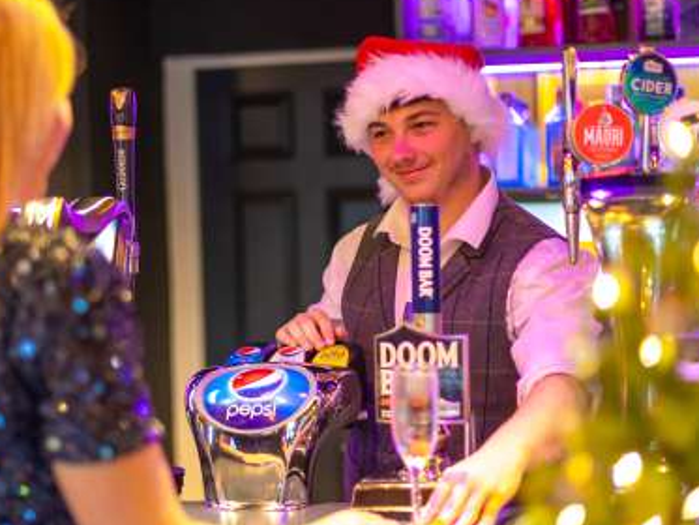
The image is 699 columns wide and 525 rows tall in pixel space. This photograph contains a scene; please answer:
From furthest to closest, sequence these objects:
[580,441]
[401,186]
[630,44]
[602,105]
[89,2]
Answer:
[89,2] → [630,44] → [401,186] → [602,105] → [580,441]

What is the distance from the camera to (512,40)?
409cm

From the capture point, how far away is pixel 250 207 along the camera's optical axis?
17.6ft

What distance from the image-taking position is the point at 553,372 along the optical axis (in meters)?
2.30

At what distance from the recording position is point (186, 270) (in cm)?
540

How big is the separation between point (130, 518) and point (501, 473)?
0.82 metres

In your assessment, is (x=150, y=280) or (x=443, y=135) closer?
(x=443, y=135)

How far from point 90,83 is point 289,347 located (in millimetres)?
2607

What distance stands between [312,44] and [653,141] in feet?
9.96

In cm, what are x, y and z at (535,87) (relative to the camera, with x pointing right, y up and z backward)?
(51, 48, -427)

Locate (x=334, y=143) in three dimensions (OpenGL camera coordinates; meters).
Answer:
(-0.05, 0.41, -5.30)

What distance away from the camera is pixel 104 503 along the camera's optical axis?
1.24m

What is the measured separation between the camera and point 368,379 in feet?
8.49

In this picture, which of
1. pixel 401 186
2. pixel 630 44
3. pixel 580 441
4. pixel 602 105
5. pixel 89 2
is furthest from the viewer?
pixel 89 2

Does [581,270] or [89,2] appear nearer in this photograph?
[581,270]

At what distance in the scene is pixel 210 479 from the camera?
221cm

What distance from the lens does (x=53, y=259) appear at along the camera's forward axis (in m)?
1.26

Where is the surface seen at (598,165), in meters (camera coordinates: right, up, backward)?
(0.36, 0.14, -2.27)

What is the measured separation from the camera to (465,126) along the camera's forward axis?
2.83m

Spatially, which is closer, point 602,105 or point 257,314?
point 602,105

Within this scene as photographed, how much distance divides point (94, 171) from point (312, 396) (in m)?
2.74

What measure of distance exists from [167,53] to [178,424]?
4.23 feet

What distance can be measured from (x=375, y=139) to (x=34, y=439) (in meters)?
1.60
